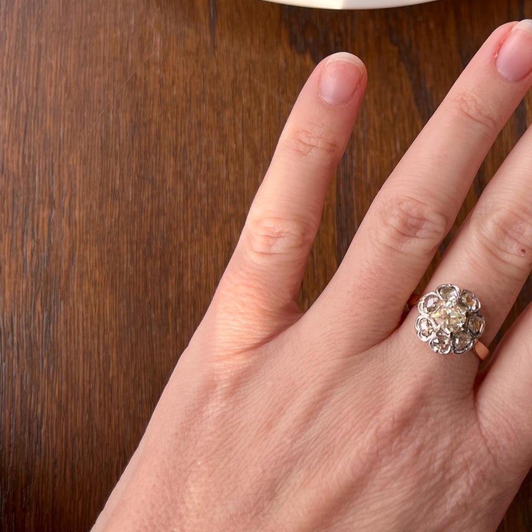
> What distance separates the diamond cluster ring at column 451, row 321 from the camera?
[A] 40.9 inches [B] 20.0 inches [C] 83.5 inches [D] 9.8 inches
[D] 9.8 inches
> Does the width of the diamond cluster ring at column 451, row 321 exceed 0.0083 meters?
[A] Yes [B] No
[A] Yes
